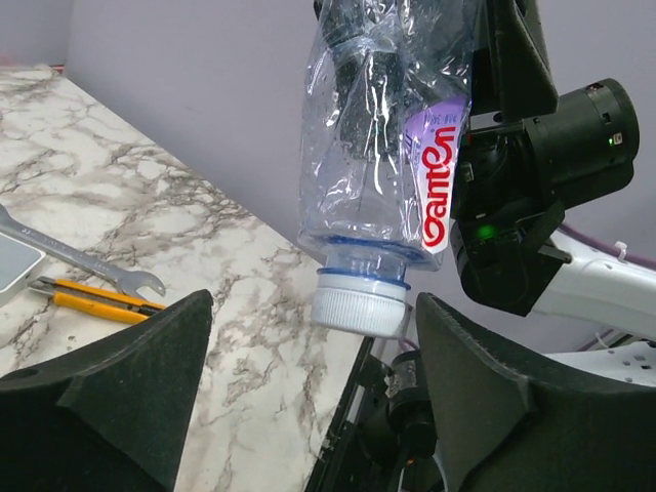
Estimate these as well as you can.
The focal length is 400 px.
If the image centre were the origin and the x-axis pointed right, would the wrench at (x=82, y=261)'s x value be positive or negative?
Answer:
negative
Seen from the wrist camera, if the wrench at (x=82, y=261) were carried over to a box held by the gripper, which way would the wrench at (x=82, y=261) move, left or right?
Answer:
right
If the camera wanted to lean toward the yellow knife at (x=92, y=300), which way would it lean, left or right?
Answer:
left
